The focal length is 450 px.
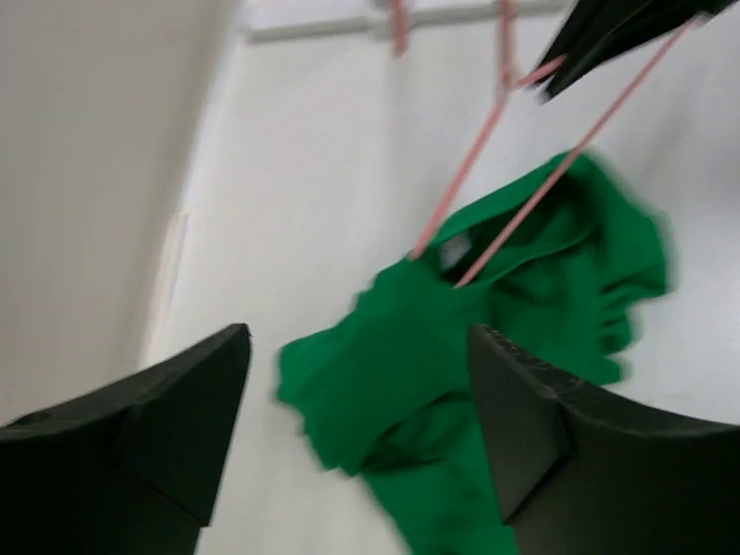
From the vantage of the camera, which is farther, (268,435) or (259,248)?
(259,248)

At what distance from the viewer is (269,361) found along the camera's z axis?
466mm

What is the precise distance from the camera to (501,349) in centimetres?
11.6

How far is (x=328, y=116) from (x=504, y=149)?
0.19 meters

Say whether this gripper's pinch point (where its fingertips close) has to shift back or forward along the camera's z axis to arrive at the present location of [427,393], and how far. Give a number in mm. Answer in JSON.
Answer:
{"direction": "forward", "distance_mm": 195}

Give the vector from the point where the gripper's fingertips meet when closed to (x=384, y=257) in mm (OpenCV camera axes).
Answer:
(17, -42, 295)

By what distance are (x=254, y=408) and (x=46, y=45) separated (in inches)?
21.41

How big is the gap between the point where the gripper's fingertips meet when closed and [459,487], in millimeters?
245

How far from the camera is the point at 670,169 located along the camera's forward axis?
37.5cm

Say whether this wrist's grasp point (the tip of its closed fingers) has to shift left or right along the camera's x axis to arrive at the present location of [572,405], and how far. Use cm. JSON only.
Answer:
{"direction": "right", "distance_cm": 4.1}

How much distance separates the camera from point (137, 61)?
0.54 metres

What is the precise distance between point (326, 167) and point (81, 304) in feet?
0.98

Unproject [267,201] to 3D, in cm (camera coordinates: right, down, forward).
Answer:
(-11.7, -9.1, 49.9)

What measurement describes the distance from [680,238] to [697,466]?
1.267 feet

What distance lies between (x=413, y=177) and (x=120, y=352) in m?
0.38

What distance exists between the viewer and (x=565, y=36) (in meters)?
0.22

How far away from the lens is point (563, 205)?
0.37m

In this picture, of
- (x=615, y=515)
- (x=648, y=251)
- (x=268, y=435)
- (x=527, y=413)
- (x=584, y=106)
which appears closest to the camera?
(x=615, y=515)

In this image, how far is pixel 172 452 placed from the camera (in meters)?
0.10

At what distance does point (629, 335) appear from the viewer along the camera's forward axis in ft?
1.14

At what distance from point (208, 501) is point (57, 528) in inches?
2.18

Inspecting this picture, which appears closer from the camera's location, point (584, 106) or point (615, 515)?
point (615, 515)

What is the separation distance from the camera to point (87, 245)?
0.49 m

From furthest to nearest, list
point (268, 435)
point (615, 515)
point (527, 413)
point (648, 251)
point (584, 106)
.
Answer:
point (268, 435) → point (584, 106) → point (648, 251) → point (527, 413) → point (615, 515)

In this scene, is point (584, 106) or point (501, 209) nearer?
point (501, 209)

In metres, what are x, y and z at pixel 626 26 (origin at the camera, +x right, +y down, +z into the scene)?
(0.124, -0.126, 0.219)

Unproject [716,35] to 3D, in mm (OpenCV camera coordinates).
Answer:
(290, -210, 380)
